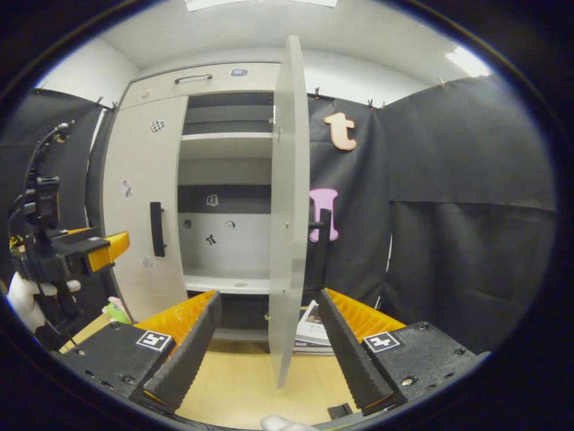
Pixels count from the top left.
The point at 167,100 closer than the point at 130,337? No.
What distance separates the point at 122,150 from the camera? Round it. 35 cm.
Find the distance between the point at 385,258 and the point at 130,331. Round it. 130 cm.
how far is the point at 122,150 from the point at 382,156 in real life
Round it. 129 cm.
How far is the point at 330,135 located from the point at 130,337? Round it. 117 cm.
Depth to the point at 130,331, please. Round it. 5 cm.
